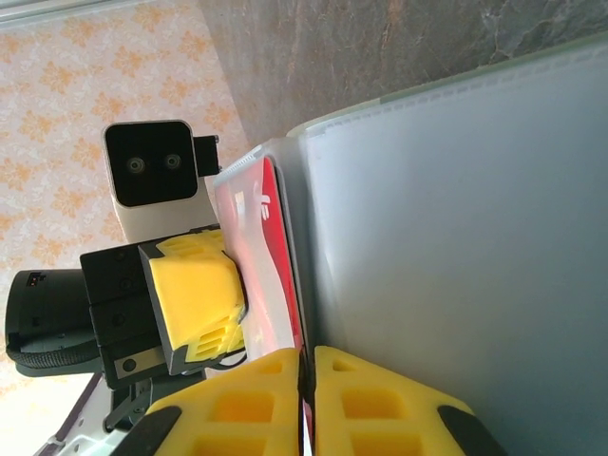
[request] Would you say the spot at (120, 55) sits under 90 centimetres away from the camera? Yes or no?
[reply] Yes.
[request] How much extra distance from the camera does the spot at (28, 428) have compared with the red credit card near (275, 226)? No need to be exact.
[reply] My estimate is 52 centimetres.
[request] does the spot at (143, 170) exceed 41 centimetres in distance from the camera
Yes or no?
[reply] No.
[request] How far apart are the spot at (263, 363) and the red credit card near (275, 226) in real space, point to point? No need to be exact.
[reply] I get 3 centimetres.
[request] Measured from the camera, is the spot at (263, 363) farther than the spot at (77, 266)? Yes or no?
[reply] No.
